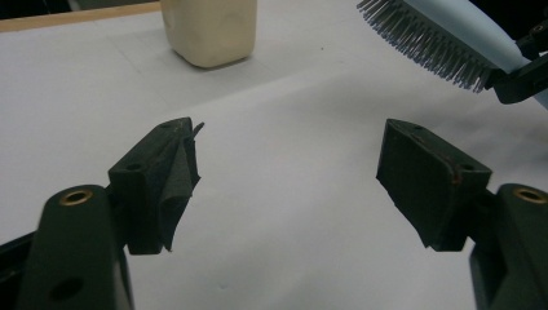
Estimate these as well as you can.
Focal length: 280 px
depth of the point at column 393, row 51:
0.38 m.
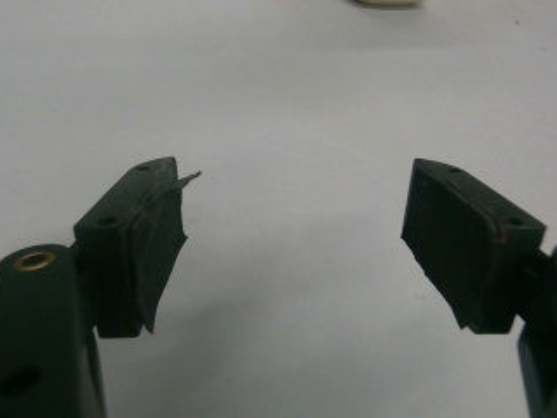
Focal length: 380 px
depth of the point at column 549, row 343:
0.07 m.
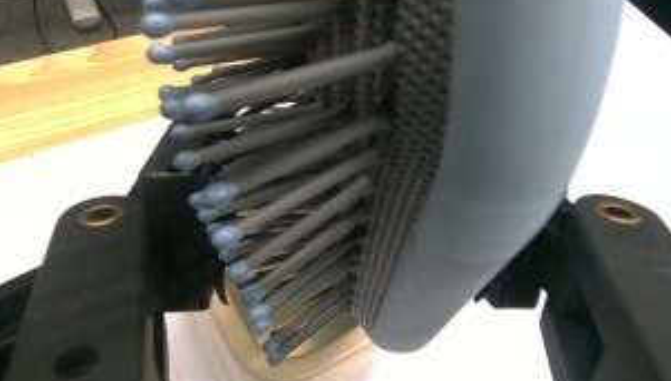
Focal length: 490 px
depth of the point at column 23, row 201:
0.26 m.
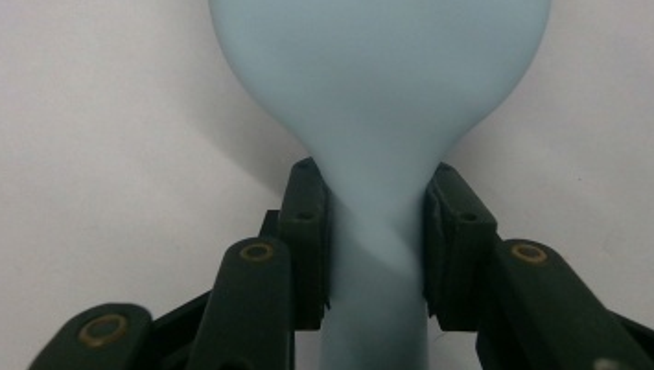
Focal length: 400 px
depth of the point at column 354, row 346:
0.09 m.
